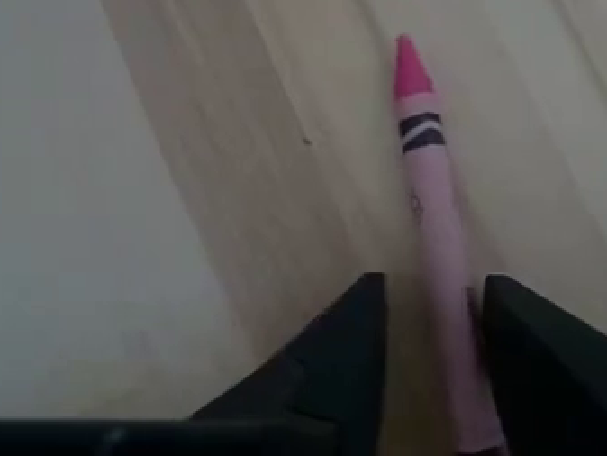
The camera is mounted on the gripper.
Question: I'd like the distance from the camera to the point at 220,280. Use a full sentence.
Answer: From where the picture was taken, the point at 220,280 is about 4.4 inches away.

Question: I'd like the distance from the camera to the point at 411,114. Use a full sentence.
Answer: From where the picture was taken, the point at 411,114 is about 4.3 inches away.

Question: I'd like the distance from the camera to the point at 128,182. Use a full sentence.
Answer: From where the picture was taken, the point at 128,182 is about 4.5 inches away.

